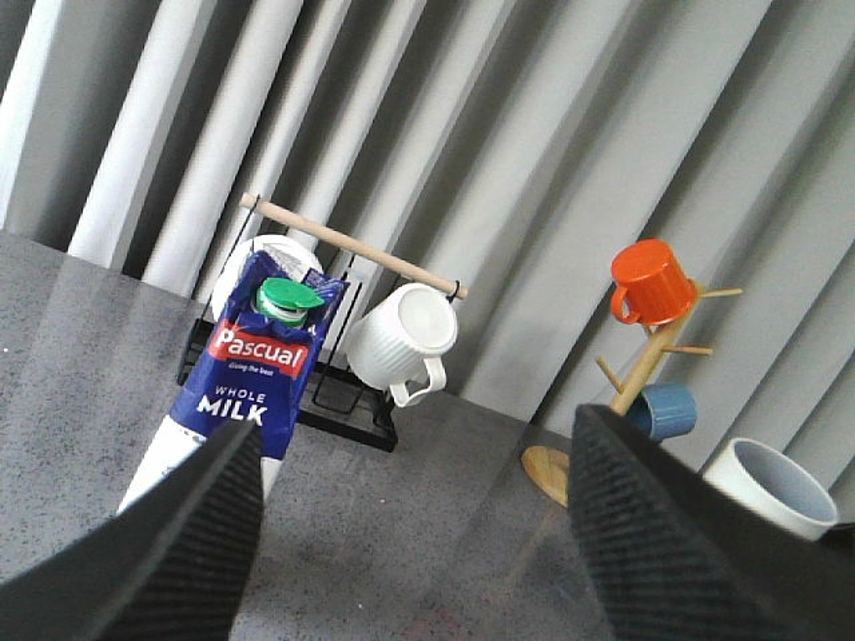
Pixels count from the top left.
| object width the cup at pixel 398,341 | 0.113 m. |
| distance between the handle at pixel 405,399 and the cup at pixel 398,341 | 0.081 m. |
